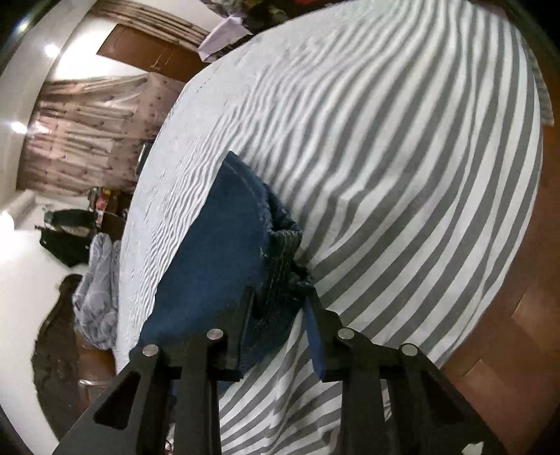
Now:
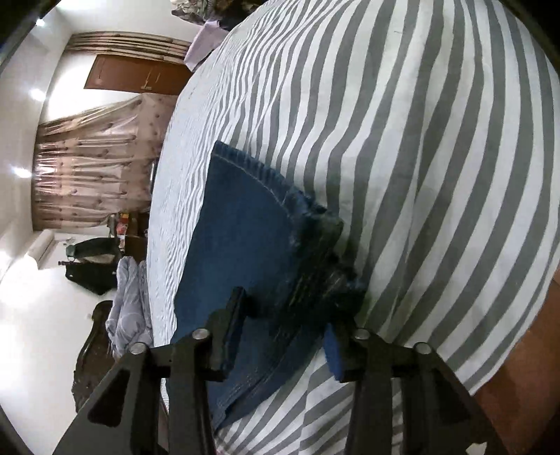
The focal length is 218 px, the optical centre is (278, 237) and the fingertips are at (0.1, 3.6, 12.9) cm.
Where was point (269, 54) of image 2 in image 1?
[292, 83]
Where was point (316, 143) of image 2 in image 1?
[319, 181]
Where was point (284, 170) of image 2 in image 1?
[288, 193]
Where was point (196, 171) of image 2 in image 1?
[198, 169]
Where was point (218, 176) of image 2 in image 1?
[221, 181]
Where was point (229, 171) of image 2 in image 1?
[232, 179]
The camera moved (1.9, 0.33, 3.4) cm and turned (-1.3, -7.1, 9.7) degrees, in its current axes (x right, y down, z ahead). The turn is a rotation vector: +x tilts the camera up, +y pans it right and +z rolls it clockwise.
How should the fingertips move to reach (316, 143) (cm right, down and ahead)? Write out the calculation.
In image 1: (319, 181)
Lens distortion: too large to triangulate
Depth by eye ~ 11.9 cm
Right of the camera ~ 2.3 cm
Down from the camera ~ -5.6 cm
Offset = (right, down, depth) - fingertips = (2.3, -5.6, 11.9) - (0.1, 3.6, 12.9) = (2.2, -9.2, -1.0) cm
Is that point where the fingertips would close? no
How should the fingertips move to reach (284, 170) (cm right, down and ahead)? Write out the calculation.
In image 1: (288, 193)
Lens distortion: small
With the camera's turn undone = (288, 193) rotated by (1.3, 7.1, -9.7) degrees = (307, 184)
Shift in x = 307 - 284 = 23 px
Pixels from centre = 307 - 278 = 29 px
Depth = (focal length * move right - pixels from centre * move ahead) / shift = (218 * 1.9 - 29 * 3.4) / 23 = (414.2 - 98.6) / 23 = 315.6 / 23 = 13.7 cm
Right of the camera ~ 0.4 cm
Down from the camera ~ -4.4 cm
Offset = (right, down, depth) - fingertips = (0.4, -4.4, 13.7) - (0.1, 3.6, 12.9) = (0.3, -8.0, 0.8) cm
Is that point where the fingertips would close? no
